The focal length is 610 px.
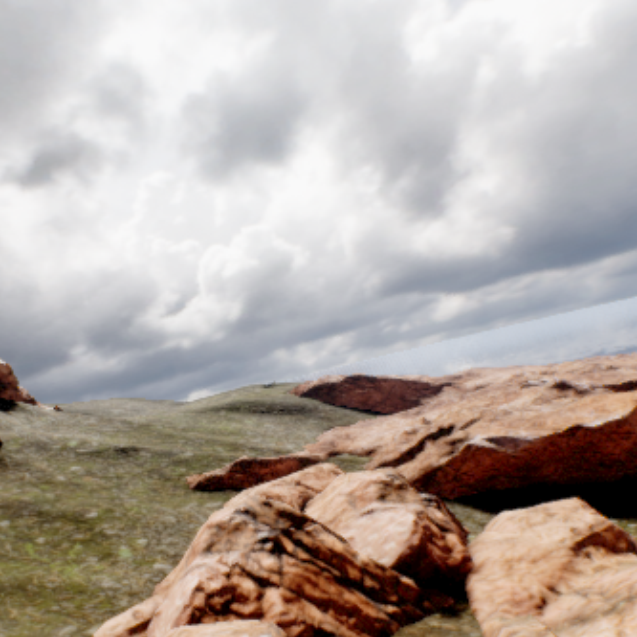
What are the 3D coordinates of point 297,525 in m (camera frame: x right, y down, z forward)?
(-1.41, 13.68, 38.61)

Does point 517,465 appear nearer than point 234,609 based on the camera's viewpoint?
No

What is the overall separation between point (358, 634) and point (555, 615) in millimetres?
12673

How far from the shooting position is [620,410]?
6810 centimetres

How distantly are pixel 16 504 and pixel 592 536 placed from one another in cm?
4610

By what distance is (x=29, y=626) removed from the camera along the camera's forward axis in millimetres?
29812

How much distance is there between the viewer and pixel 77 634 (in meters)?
30.0

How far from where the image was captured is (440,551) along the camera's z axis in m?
42.7

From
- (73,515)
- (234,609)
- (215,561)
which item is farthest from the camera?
(73,515)

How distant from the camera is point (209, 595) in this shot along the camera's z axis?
2922 cm

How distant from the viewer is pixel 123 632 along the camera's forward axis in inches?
1203

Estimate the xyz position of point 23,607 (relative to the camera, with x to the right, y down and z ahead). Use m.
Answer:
(-17.25, 17.05, 31.56)

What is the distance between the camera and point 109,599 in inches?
1351

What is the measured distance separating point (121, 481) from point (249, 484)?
44.5 feet

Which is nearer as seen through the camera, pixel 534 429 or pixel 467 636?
pixel 467 636

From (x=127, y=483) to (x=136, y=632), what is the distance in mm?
30279

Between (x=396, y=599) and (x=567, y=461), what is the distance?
119 feet

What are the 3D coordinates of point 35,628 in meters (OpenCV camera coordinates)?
(-15.64, 17.28, 29.72)

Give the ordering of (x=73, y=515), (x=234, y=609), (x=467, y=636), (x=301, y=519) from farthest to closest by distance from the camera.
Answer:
(x=73, y=515), (x=301, y=519), (x=467, y=636), (x=234, y=609)

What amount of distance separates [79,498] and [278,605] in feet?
98.7

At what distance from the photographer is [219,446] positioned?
7619 cm

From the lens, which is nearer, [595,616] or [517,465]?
[595,616]

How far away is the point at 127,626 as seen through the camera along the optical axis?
31.1 metres
